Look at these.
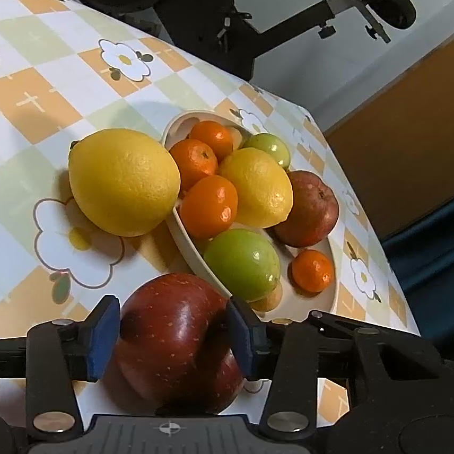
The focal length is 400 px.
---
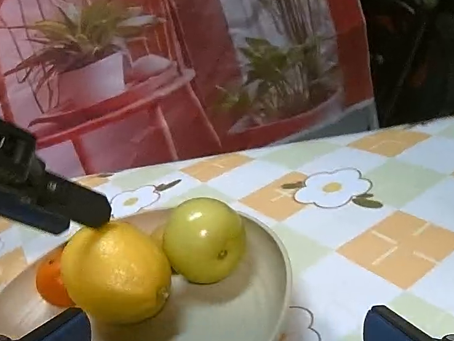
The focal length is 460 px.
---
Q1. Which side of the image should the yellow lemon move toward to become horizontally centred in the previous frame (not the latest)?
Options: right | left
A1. right

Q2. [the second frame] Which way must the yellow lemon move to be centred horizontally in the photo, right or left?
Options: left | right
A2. right

